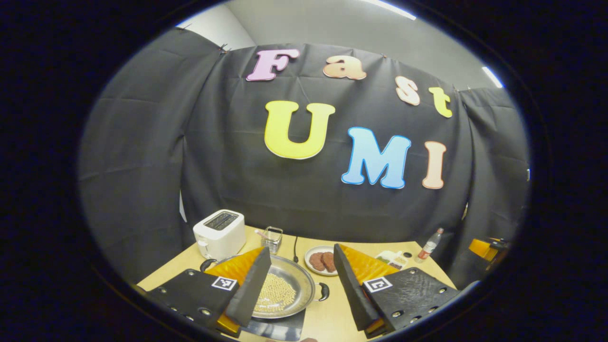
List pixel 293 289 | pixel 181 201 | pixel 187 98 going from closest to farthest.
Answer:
1. pixel 293 289
2. pixel 187 98
3. pixel 181 201

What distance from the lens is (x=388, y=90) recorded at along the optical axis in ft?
2.113

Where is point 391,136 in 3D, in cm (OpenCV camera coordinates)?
(46.0, -22.9, 68.3)

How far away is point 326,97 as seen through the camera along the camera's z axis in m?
0.680

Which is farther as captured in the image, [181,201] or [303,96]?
[181,201]

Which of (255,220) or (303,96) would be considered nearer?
(303,96)

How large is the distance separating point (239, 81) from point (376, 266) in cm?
103.8

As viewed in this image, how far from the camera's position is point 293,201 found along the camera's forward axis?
0.757 metres

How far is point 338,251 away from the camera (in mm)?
125

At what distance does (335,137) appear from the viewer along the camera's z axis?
70.5 centimetres

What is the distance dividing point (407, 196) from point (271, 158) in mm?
795

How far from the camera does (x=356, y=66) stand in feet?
2.082

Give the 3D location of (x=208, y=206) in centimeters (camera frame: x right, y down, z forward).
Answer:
(-58.4, 22.3, 78.1)

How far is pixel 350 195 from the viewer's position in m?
0.740

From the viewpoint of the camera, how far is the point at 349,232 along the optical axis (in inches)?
30.02

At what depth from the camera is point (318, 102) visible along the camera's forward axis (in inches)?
27.04

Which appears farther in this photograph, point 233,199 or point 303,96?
point 233,199

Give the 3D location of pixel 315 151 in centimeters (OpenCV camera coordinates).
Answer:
(5.4, -12.5, 71.7)

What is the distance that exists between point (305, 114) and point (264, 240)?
687 mm

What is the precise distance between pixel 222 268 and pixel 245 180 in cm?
71.4

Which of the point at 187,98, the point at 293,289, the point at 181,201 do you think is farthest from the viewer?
the point at 181,201

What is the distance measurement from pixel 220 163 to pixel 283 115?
0.450 metres

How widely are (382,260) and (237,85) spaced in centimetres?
132.2
